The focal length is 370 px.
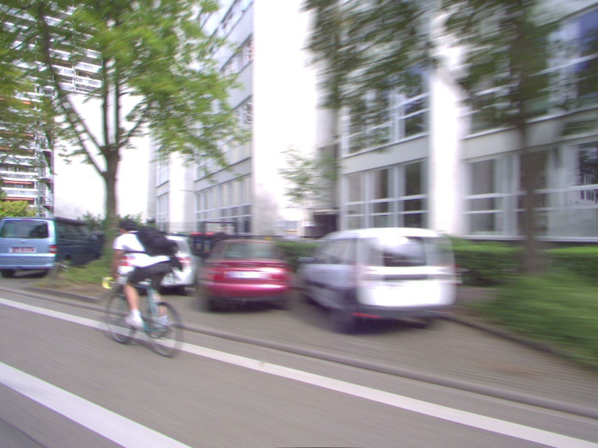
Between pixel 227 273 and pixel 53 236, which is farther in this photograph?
pixel 53 236

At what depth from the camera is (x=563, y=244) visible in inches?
428

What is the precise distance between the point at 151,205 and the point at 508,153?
2832 centimetres

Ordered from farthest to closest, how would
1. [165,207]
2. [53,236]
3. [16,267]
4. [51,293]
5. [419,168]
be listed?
[165,207]
[419,168]
[53,236]
[16,267]
[51,293]

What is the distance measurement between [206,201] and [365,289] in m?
23.9

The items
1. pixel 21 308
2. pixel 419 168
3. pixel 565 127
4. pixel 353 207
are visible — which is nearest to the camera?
pixel 565 127

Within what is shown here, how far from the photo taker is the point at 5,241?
12.2m

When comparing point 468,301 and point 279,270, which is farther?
point 468,301

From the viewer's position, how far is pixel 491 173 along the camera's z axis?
14.9 meters

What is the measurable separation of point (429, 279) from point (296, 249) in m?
8.74

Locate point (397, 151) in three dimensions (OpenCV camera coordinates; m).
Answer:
(4.03, -2.84, 14.84)

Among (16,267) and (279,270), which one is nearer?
(279,270)

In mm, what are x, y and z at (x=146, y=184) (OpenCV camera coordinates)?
(-13073, -3219, 32368)

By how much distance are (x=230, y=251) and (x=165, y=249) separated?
3.93 meters

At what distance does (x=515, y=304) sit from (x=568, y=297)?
0.75 meters

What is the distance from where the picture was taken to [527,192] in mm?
6223

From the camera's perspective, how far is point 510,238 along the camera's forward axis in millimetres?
12367

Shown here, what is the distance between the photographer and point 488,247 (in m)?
10.8

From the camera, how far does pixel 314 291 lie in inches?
299

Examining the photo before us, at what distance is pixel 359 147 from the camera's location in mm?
9530

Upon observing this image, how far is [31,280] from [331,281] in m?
10.0

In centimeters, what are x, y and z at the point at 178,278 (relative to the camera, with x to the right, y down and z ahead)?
(-149, 65, 465)

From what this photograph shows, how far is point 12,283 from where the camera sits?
1078cm
